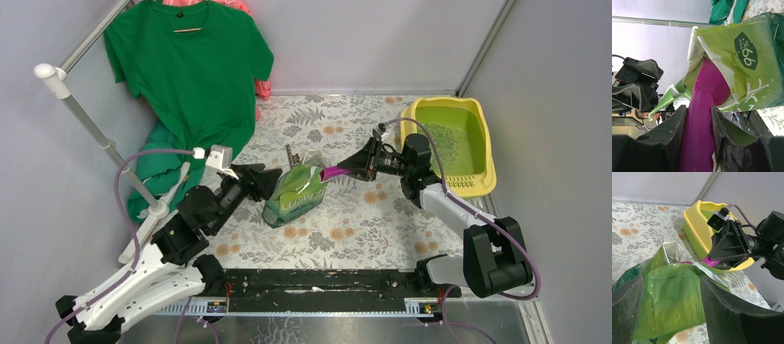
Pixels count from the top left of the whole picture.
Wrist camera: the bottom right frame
**The green bag @ (x=672, y=294) is how far from the camera, in metres? Round it.**
~0.23 m.

**Estimate the distance from the camera to point (x=704, y=324). I need it in metres. Round it.**
~0.50 m.

**What depth would a depth sensor at the camera report for point (x=646, y=179), in metres? Round it.**
~0.68 m.

